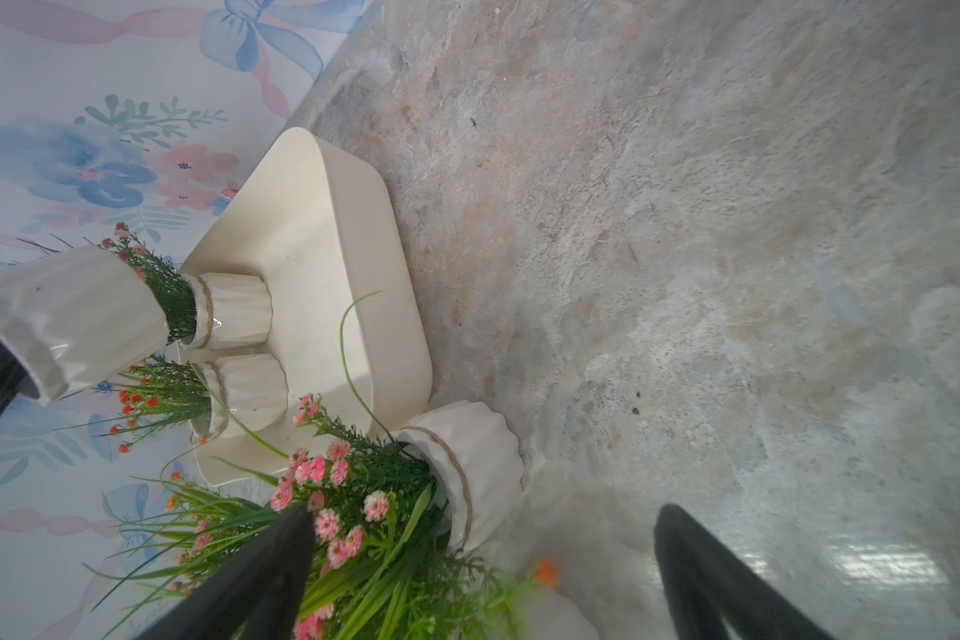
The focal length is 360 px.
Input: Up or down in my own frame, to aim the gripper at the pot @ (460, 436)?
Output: down
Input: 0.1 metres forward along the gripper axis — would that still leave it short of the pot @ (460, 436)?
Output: yes
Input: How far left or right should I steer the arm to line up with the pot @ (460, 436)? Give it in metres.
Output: 0.023 left
